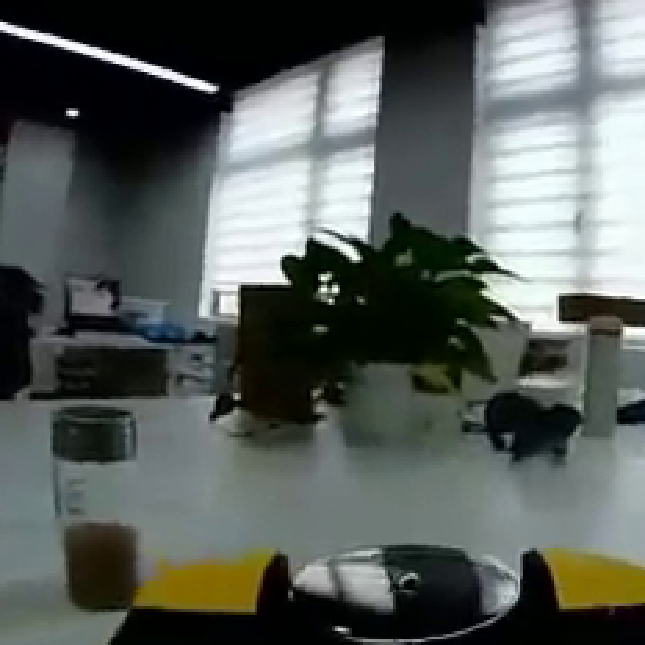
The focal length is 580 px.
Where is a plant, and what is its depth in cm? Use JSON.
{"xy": [408, 297], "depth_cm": 90.1}
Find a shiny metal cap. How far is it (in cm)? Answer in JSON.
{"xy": [89, 430], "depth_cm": 29.1}
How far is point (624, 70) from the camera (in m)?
2.328
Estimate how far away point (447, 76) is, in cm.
289.2
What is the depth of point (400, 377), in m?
0.876
